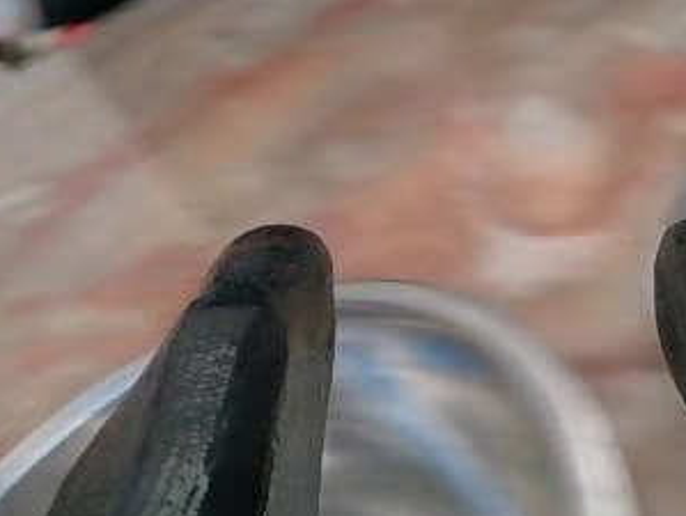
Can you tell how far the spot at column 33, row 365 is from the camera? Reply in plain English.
Its depth is about 38.1 centimeters.
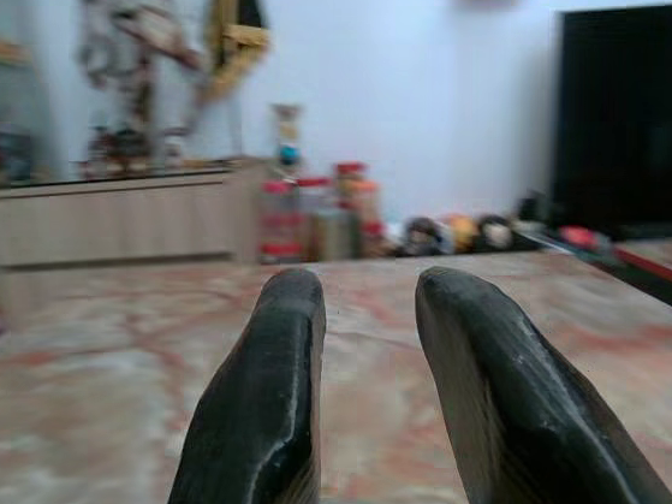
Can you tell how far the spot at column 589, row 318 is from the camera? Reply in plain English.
Its depth is about 59.8 centimeters.
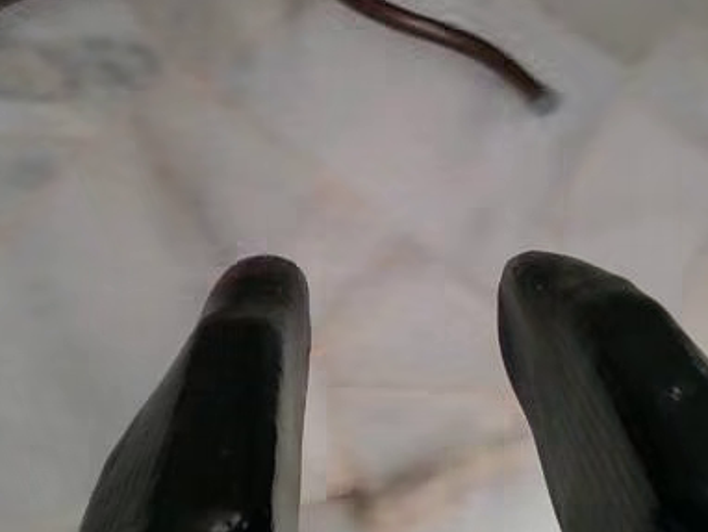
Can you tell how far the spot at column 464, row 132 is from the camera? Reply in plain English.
Its depth is about 79.4 centimeters.
